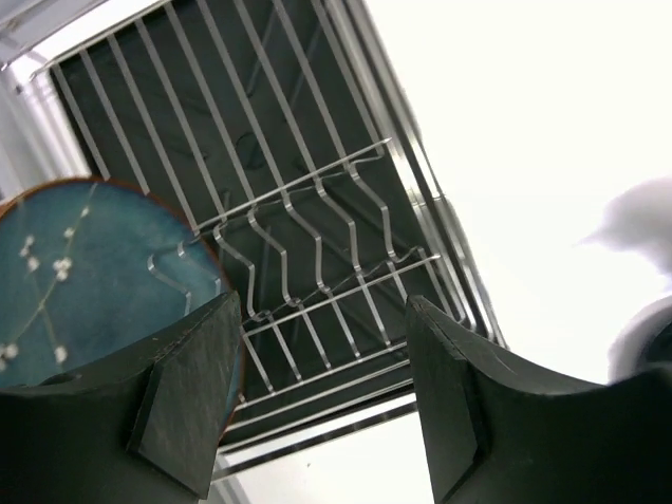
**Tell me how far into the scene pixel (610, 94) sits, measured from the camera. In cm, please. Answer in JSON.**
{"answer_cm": 37.2}

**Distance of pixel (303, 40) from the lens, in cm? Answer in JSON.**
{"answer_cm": 36.3}

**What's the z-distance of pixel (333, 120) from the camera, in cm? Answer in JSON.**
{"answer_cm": 37.1}

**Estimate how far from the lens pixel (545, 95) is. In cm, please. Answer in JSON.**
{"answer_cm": 37.9}

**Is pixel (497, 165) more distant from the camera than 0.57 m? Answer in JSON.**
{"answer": false}

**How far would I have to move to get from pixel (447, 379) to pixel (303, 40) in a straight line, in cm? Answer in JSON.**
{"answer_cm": 34.9}

